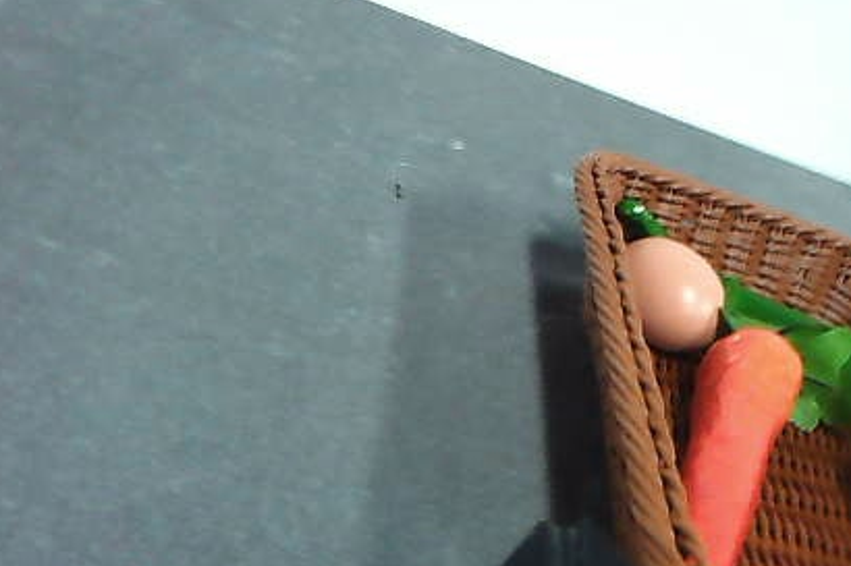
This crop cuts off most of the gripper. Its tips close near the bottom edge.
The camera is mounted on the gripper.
How far to the left or right of where the gripper is pointing is the shallow brown woven wicker basket located at column 609, row 338? Answer in cm.
Right 1.3cm.
How far is the green leafy vegetable located at column 845, row 370 displaced sideways from the gripper fingers? Answer in cm.
Right 12.0cm.
How far is the orange-red carrot located at column 735, row 444 from where the fingertips are? Answer in cm.
Approx. 21.2cm.
Please report the distance between the lens and the shallow brown woven wicker basket located at column 609, row 338. Answer in cm.
Approx. 31.2cm.
